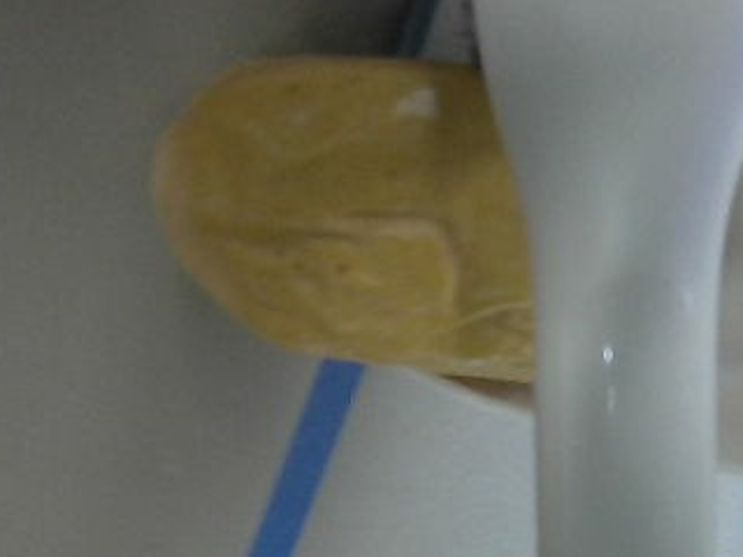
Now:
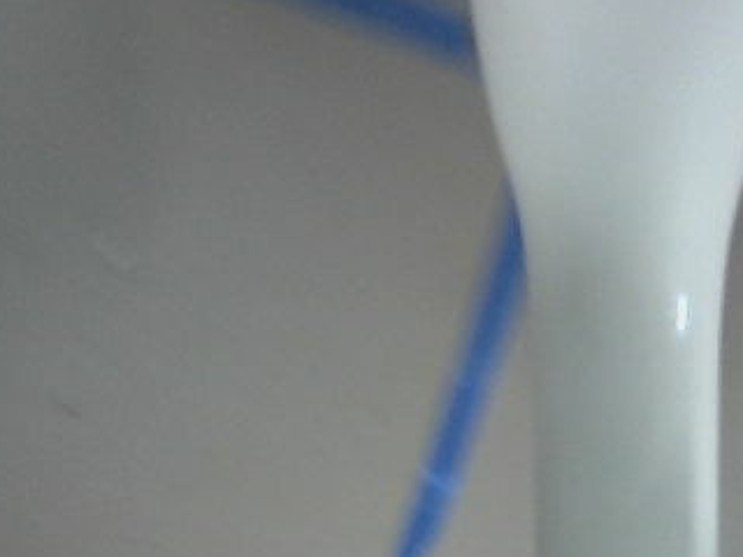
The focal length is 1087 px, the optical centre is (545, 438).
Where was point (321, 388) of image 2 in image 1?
out of view
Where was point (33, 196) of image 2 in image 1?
out of view
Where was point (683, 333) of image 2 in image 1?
moved
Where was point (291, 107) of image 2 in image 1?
out of view
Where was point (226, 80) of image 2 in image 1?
out of view
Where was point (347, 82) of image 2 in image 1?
out of view
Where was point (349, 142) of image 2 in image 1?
out of view
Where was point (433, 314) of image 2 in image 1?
out of view
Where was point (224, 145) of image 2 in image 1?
out of view
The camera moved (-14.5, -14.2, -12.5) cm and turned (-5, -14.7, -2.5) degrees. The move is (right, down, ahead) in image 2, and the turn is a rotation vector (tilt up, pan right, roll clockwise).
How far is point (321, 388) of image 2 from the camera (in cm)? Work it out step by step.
In image 1: out of view, so can't triangulate
Depth ≈ 26.9 cm
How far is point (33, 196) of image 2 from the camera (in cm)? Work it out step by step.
In image 1: out of view, so can't triangulate
Depth ≈ 23.9 cm
